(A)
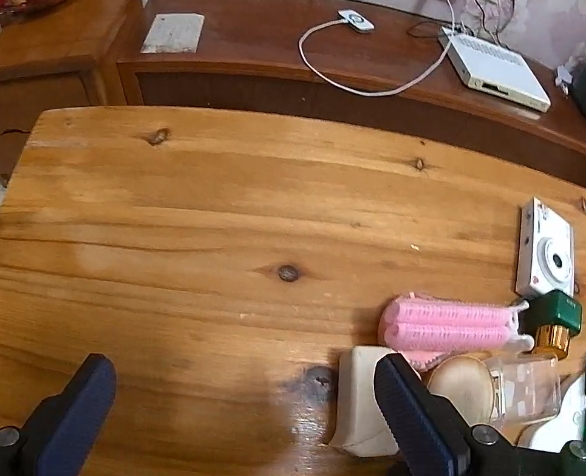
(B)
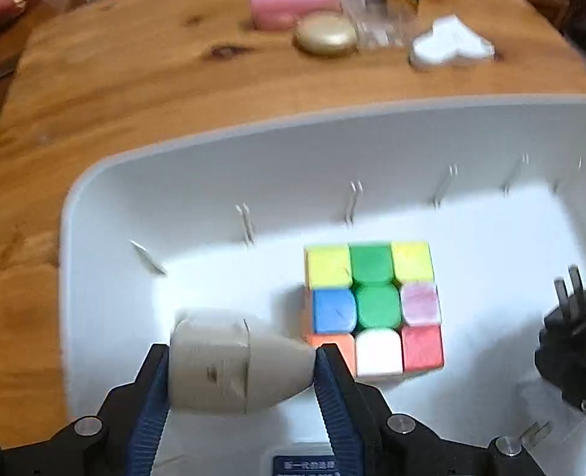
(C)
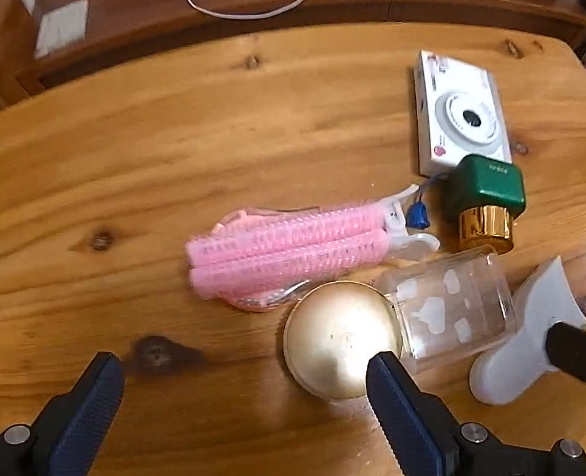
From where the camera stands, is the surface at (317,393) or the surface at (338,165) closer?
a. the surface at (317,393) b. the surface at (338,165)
a.
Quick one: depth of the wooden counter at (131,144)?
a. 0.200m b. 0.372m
a.
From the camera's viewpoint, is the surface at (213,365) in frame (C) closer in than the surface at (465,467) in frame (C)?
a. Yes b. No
b.
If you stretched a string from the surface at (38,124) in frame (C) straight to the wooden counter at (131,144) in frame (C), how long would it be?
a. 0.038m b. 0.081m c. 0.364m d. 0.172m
b.
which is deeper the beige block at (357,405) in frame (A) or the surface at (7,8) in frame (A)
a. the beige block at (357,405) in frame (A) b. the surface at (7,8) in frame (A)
b.
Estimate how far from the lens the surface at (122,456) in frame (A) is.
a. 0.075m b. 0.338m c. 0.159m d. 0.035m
c.
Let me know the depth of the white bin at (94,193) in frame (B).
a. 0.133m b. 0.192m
a.
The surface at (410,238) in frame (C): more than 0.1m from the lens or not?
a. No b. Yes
b.
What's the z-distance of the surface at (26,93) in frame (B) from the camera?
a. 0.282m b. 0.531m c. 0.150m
a.
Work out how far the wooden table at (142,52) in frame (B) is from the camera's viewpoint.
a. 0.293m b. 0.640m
a.
